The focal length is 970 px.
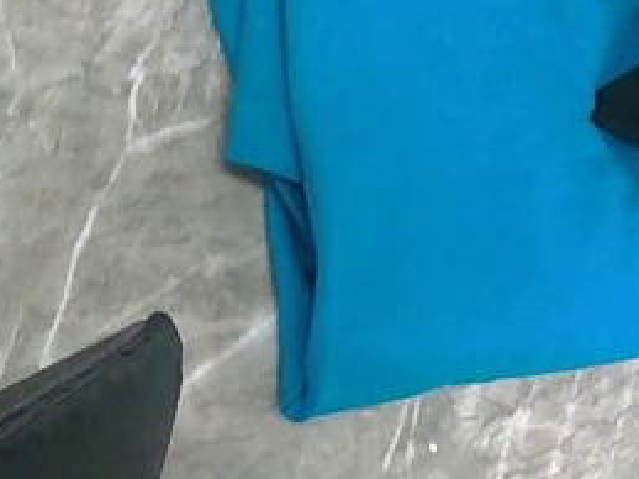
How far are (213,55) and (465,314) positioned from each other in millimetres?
126

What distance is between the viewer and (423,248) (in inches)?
13.49

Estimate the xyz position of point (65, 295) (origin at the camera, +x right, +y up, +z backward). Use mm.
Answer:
(-73, -16, -299)

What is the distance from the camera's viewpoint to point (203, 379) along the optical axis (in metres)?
0.319

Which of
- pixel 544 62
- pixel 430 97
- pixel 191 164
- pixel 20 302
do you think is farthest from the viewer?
pixel 544 62

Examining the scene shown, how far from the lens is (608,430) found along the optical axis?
0.417m

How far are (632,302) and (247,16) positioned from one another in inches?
7.90

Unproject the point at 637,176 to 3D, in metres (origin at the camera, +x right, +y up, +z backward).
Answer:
(0.137, 0.027, -0.402)

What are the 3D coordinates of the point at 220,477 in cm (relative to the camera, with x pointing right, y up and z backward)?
(-3.1, -7.6, -32.0)

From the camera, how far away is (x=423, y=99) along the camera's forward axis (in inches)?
13.62

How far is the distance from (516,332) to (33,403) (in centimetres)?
27.2

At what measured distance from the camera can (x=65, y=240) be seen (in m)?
0.300

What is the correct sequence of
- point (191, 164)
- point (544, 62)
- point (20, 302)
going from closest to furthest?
point (20, 302), point (191, 164), point (544, 62)

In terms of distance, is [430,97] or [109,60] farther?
[430,97]

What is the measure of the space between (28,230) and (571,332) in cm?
20.6

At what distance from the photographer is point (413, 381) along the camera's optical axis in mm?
340

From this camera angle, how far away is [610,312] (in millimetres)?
394

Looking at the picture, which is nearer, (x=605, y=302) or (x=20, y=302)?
(x=20, y=302)

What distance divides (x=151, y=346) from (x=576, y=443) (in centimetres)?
30.2

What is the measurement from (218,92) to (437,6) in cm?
8.9

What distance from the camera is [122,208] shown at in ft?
1.015

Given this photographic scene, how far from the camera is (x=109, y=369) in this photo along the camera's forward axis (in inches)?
5.12

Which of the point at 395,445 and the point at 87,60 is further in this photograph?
the point at 395,445
